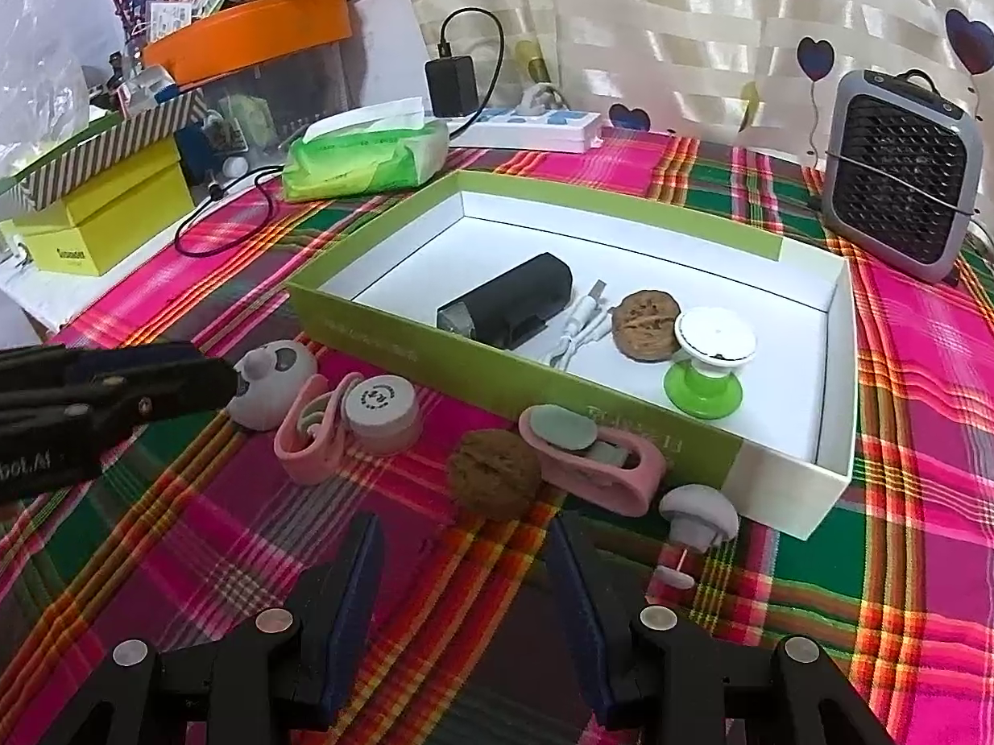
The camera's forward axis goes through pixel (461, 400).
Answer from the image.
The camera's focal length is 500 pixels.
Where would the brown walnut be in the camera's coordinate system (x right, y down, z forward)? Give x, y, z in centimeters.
(1.0, 2.3, 14.8)

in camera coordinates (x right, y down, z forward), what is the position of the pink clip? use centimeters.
(-5.7, 1.5, 18.6)

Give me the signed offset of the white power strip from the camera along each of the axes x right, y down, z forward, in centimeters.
(6.3, -25.1, 41.2)

